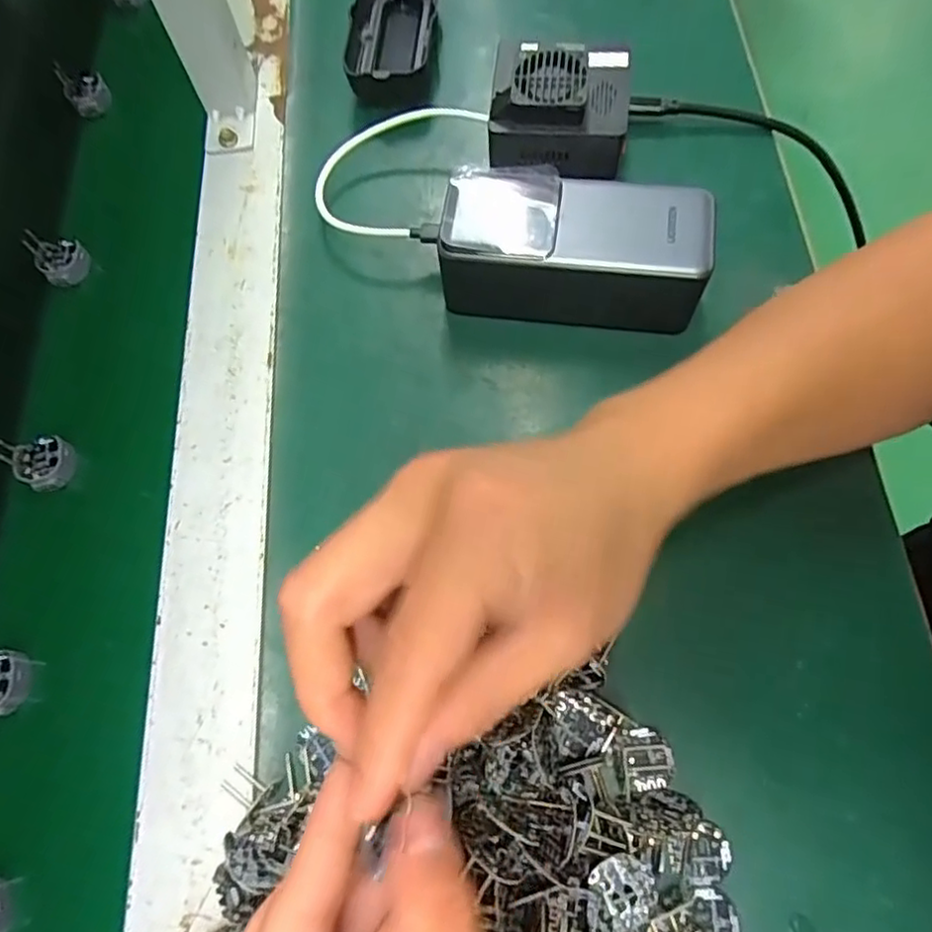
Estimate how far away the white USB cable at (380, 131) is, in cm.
37.0
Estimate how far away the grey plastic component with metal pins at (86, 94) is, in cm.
42.9
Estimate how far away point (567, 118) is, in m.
0.350
